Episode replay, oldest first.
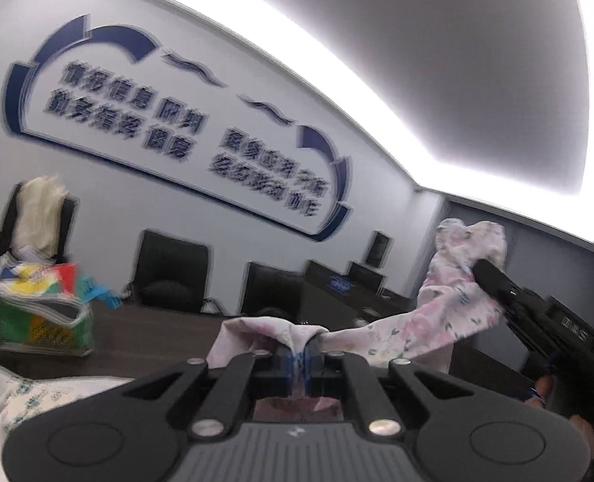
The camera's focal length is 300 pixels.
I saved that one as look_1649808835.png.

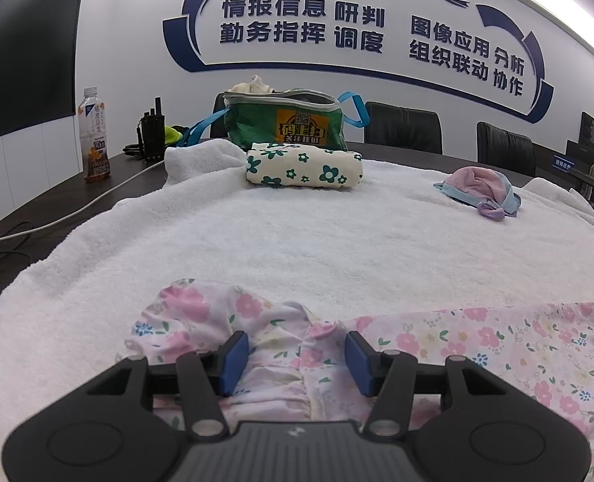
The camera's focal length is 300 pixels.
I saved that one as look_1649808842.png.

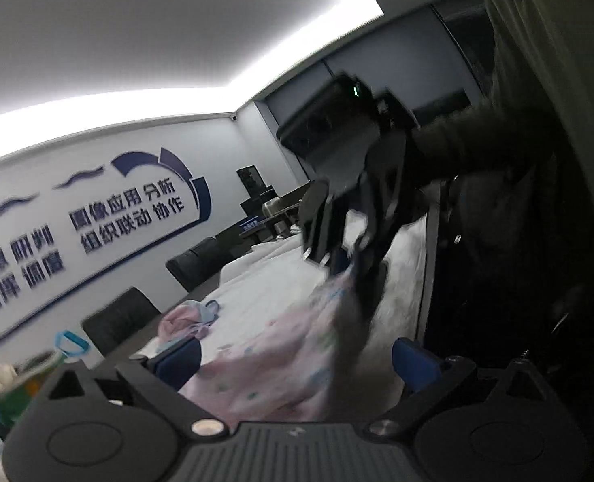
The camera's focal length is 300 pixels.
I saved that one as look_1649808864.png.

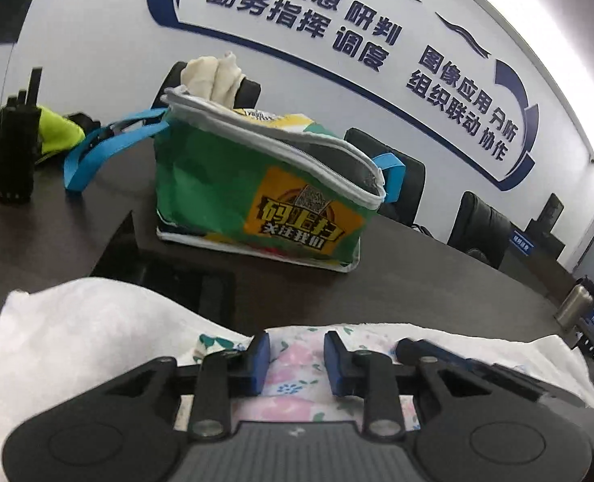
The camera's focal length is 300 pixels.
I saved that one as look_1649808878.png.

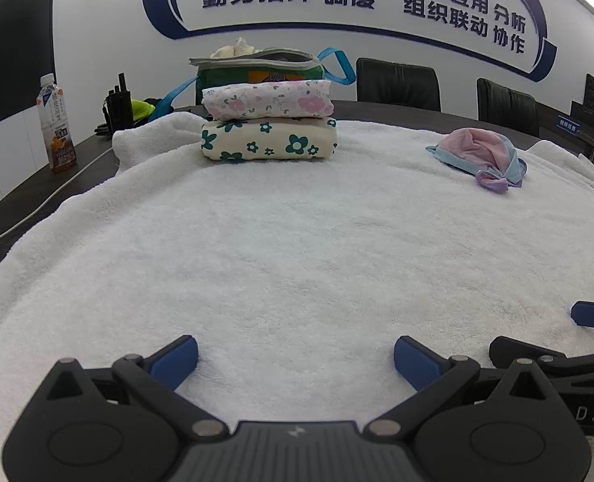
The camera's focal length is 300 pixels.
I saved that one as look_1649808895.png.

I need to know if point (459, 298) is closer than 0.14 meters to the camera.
no

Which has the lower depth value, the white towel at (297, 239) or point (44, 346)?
point (44, 346)

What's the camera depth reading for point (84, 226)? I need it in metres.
approximately 0.23 meters

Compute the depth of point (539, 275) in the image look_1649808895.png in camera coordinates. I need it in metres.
approximately 0.19 meters

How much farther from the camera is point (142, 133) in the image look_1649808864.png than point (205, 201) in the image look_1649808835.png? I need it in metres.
0.51 meters

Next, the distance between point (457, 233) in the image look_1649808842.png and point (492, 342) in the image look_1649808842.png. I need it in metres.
approximately 0.21 meters

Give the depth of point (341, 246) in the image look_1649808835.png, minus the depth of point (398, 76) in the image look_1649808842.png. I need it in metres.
1.62 meters

